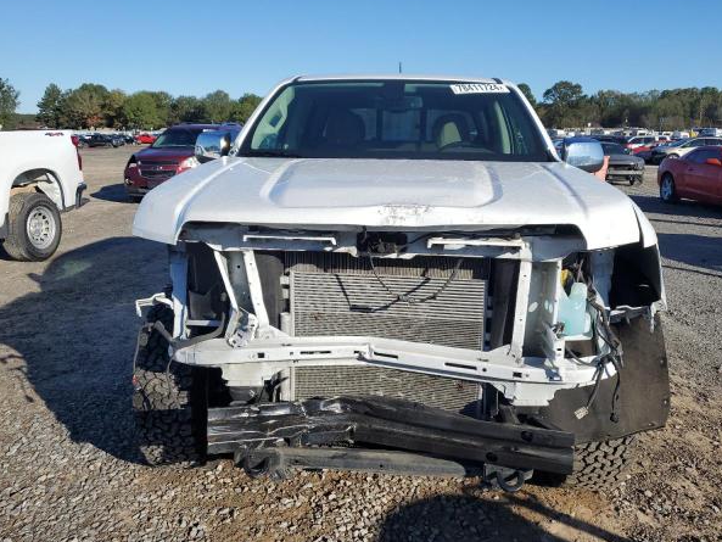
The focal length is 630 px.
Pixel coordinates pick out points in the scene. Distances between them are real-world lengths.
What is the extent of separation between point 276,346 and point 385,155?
146 centimetres

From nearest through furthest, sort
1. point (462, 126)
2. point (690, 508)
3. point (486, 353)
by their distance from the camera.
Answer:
point (486, 353), point (690, 508), point (462, 126)

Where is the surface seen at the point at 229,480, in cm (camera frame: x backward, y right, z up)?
(-324, -67, -108)

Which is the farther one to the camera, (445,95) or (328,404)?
(445,95)

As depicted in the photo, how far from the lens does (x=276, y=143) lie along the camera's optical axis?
3923 mm

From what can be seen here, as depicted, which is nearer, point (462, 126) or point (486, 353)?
point (486, 353)

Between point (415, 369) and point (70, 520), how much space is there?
5.78 feet

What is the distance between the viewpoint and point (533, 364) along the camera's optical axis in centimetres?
249

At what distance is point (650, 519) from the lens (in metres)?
2.91

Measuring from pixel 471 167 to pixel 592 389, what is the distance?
122 centimetres

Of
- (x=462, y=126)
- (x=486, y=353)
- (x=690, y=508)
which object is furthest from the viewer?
(x=462, y=126)

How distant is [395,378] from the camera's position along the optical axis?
2.69 m

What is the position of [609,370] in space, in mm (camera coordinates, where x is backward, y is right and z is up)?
(-2609, 1032, -415)

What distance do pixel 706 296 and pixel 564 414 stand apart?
194 inches

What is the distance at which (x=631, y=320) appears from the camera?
2924mm

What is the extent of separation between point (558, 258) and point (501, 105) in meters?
1.93

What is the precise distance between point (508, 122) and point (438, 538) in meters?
2.48

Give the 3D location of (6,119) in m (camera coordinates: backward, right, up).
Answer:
(-18.34, -10.24, 4.37)

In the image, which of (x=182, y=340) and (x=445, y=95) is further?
(x=445, y=95)

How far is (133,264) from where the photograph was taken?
7.91 m

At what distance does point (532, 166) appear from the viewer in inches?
132

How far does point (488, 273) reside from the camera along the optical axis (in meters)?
2.52

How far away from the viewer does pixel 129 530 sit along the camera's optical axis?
283 cm
